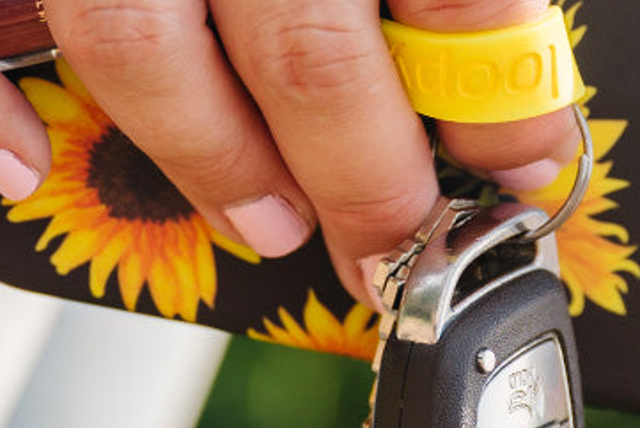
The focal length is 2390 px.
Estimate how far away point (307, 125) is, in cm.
27.5
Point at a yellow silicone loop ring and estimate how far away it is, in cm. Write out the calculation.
Pixel: (486, 70)
Edge pixels: (396, 68), (577, 71)
Size in pixels = √((577 - 396)² + (71 - 68)²) = 181 px
Physical size ≈ 2.1 cm
Depth = focal length · physical size / size in pixels = 2390 · 2.1 / 181 = 27.7 cm
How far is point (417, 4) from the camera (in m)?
0.274
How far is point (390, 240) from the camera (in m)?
0.289
